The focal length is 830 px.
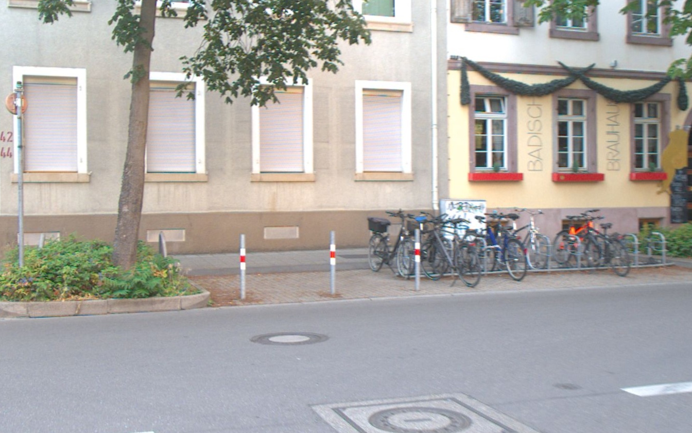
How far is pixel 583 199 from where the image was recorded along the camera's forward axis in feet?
72.2

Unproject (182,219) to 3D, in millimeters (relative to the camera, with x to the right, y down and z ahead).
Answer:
(-3600, 69, 18289)

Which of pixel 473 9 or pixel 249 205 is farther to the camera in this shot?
pixel 473 9

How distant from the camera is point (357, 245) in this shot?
19.7m

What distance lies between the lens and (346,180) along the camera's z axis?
19.6 metres

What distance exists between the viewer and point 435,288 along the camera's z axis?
13.5 m

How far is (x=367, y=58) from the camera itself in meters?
19.7

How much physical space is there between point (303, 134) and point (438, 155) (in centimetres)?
343

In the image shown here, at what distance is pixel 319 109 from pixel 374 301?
26.5 ft

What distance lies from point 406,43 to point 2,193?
9.70 metres

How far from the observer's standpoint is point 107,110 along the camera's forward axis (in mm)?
17720

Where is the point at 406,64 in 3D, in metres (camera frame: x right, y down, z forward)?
(1.47, -3.50, 20.08)

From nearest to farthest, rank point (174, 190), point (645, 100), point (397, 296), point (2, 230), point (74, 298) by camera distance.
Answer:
point (74, 298)
point (397, 296)
point (2, 230)
point (174, 190)
point (645, 100)

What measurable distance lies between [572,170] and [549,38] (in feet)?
10.9

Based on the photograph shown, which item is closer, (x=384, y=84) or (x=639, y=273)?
(x=639, y=273)

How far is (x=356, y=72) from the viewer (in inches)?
774

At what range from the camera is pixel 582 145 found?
74.2ft

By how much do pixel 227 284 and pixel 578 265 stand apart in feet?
23.1

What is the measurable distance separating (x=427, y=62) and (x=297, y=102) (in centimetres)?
344

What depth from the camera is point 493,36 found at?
20.9m

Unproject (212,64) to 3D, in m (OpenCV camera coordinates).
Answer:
(-2.42, -2.63, 15.01)

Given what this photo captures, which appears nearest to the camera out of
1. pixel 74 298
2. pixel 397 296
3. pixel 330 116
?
pixel 74 298

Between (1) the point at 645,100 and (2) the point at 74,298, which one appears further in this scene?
(1) the point at 645,100
